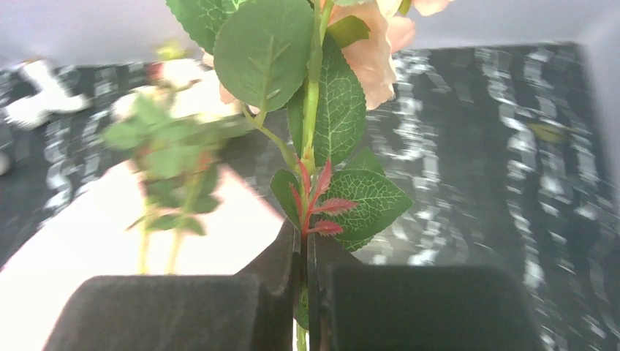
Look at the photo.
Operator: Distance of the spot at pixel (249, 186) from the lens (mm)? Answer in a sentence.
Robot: Along the camera's viewing axis, the spot at pixel (249, 186) is 405 mm out.
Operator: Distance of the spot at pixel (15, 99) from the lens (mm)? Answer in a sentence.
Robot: Along the camera's viewing axis, the spot at pixel (15, 99) is 451 mm out.
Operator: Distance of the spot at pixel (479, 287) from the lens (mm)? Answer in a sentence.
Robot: Along the camera's viewing axis, the spot at pixel (479, 287) is 32 mm out.
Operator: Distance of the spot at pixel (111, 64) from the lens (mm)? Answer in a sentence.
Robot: Along the camera's viewing axis, the spot at pixel (111, 64) is 457 mm out.
